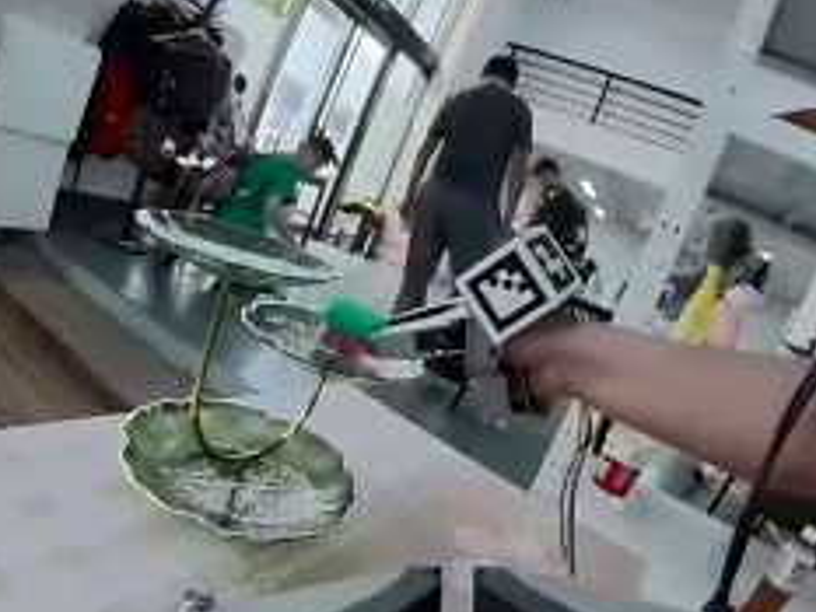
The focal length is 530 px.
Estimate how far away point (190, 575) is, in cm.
39.3
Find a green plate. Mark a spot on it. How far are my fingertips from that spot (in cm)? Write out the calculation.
Where the fingertips would meet: at (507, 556), depth ≈ 11.0 cm
Green plate: at (246, 257), depth ≈ 41.8 cm
Ahead = object depth - fingertip depth = 41.8 - 11.0 = 30.8 cm
Right of the fingertips ≈ -19.3 cm
Down from the fingertips ≈ -10.0 cm
Distance = sqrt(ahead^2 + right^2 + down^2) = sqrt(30.8^2 + (-19.3)^2 + (-10.0)^2) = 37.7 cm
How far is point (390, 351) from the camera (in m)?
0.49
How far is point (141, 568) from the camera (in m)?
0.37
